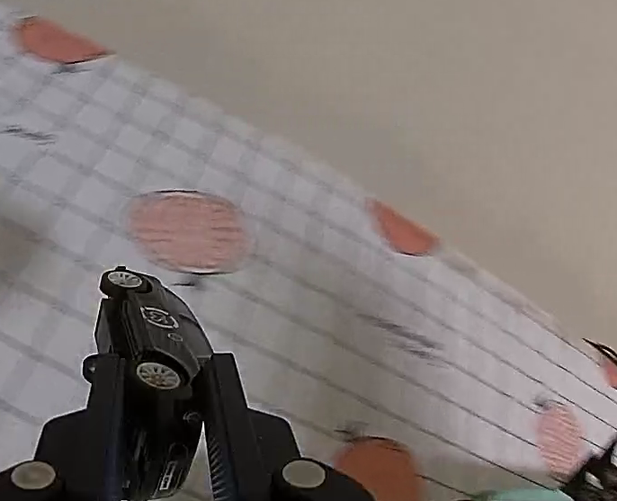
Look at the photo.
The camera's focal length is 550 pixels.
Say whether point (569, 227) sits closer to the lens than point (411, 9) does. no
Say whether point (551, 298) sits closer to the lens than point (57, 353) does. no
Say whether point (51, 364) sits closer to the lens than point (187, 17) does. yes
